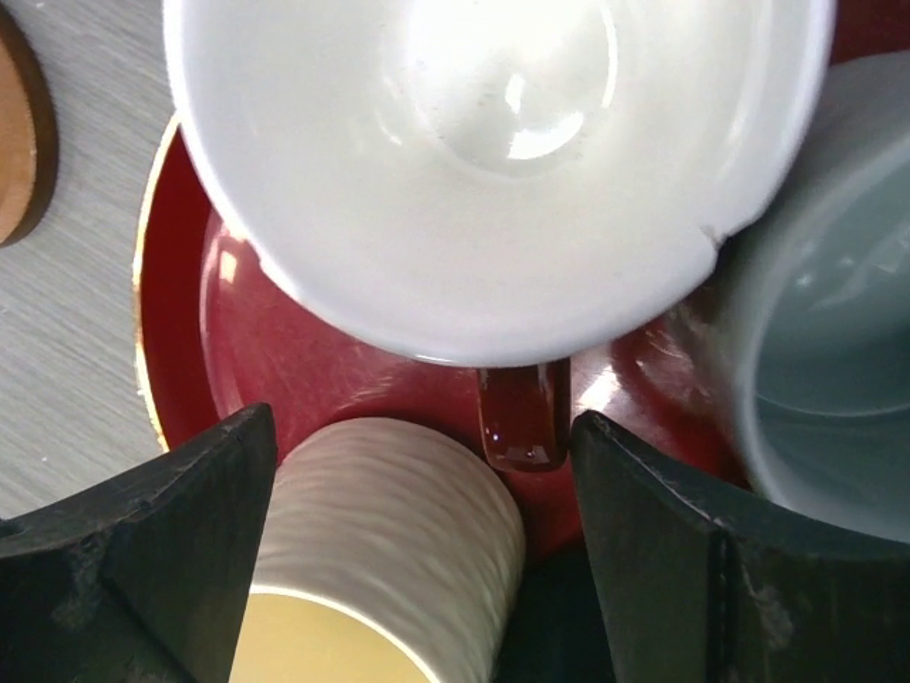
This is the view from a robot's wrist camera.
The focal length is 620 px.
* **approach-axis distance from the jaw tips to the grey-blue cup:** 0.035 metres.
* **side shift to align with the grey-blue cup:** Right 0.125 metres.
